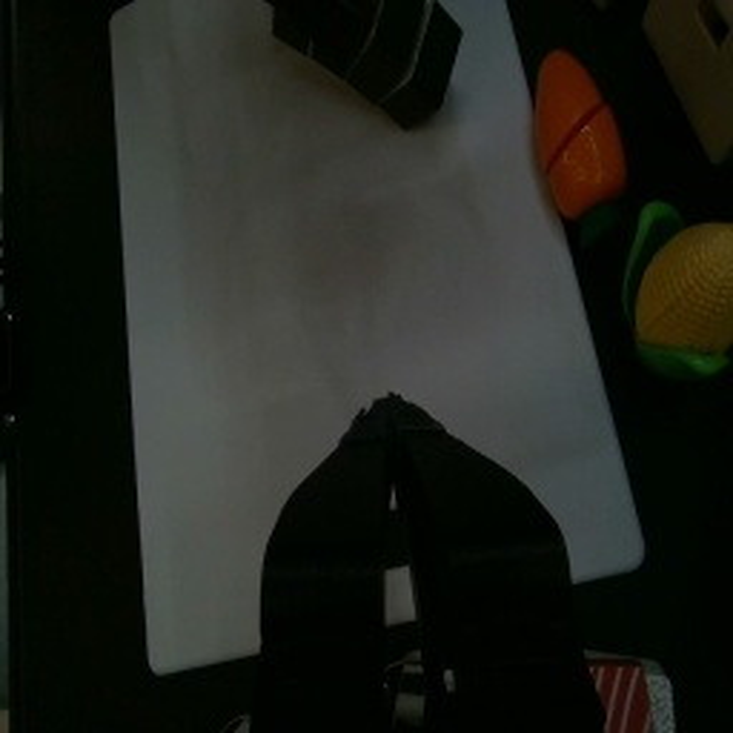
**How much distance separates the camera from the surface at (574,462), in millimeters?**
About 212 mm from the camera.

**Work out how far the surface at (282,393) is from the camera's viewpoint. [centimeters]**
Roughly 25.1 cm.

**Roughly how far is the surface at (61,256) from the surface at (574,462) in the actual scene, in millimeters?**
They're about 338 mm apart.

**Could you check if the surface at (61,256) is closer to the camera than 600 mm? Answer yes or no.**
Yes

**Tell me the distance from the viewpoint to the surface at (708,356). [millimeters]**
Approximately 165 mm.

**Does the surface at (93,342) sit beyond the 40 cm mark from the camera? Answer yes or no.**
No

